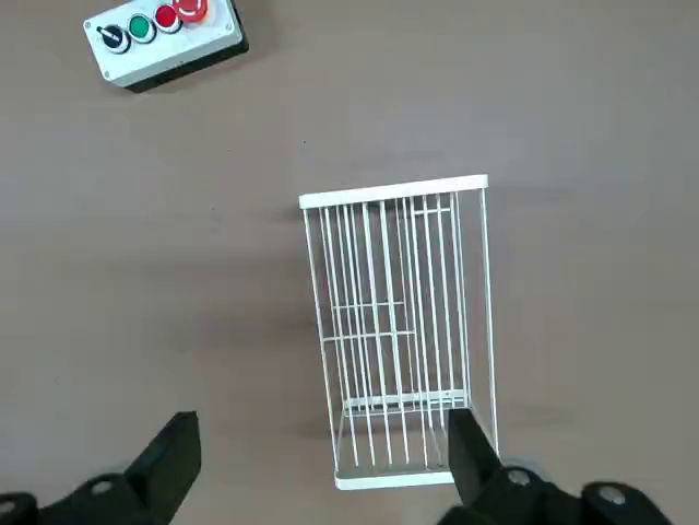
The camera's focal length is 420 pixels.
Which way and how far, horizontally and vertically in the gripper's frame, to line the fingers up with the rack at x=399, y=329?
Right: 7.5 centimeters, then down: 8.8 centimeters

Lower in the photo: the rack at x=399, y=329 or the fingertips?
The fingertips

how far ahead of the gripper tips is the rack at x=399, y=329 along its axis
About 43.3 centimeters

